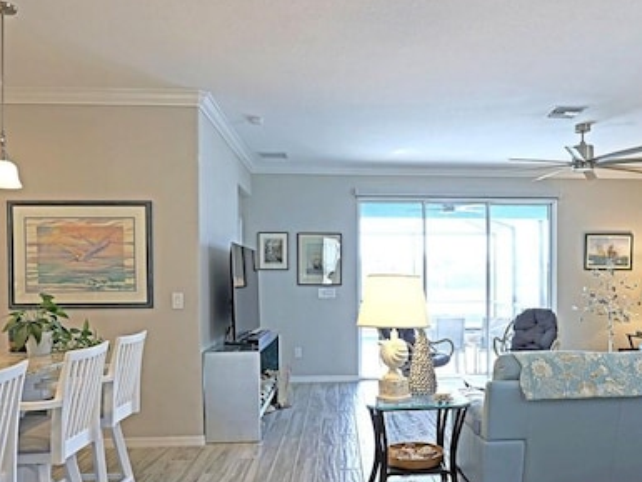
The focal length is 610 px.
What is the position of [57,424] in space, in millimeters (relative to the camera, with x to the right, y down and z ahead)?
(-1084, 770, 2657)

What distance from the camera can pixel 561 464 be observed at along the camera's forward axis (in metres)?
3.15

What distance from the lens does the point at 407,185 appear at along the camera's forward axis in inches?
301

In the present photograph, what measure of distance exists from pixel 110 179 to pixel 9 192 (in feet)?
2.37

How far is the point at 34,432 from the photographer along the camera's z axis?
9.07ft

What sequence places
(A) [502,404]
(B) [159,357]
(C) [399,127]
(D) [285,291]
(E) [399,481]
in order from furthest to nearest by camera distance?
(D) [285,291] → (C) [399,127] → (B) [159,357] → (E) [399,481] → (A) [502,404]

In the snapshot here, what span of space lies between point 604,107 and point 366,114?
75.7 inches

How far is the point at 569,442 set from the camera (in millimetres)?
3121

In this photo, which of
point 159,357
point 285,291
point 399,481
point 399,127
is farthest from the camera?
point 285,291

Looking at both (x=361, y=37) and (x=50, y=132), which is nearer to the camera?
(x=361, y=37)

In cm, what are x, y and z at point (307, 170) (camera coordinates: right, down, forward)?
(-14, -84, 762)

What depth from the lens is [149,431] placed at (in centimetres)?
472

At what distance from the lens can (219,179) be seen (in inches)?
219

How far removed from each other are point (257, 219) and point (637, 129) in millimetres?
4350

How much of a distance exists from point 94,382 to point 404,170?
5306 mm

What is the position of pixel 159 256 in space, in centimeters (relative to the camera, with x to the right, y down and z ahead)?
(-119, 12, 476)

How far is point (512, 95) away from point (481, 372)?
14.1 feet

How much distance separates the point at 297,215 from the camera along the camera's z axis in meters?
7.62

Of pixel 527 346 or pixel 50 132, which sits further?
pixel 527 346

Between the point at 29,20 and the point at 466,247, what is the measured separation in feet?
17.9

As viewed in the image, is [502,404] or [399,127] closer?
[502,404]

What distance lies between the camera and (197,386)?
185 inches

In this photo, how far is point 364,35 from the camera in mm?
3482
